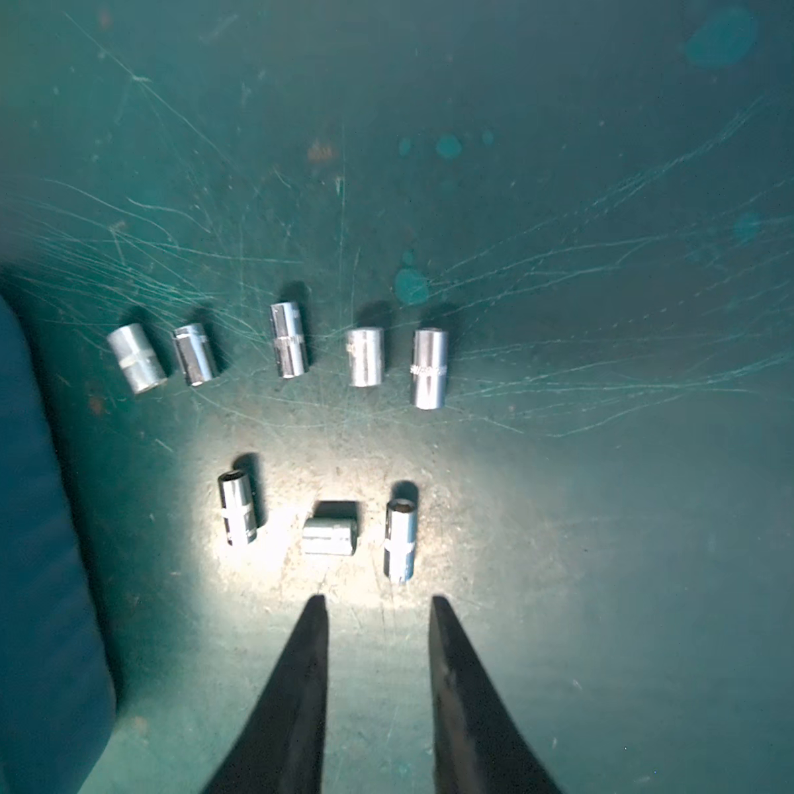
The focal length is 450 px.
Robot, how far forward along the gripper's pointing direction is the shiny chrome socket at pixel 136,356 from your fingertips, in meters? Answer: Around 0.095 m to go.
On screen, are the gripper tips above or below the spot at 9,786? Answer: In the image, the gripper tips are above the spot at 9,786.
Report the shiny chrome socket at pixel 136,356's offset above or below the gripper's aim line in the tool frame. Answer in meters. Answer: Go 0.021 m up.
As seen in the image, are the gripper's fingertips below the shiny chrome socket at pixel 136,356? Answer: Yes.
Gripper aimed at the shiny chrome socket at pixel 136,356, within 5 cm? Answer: no
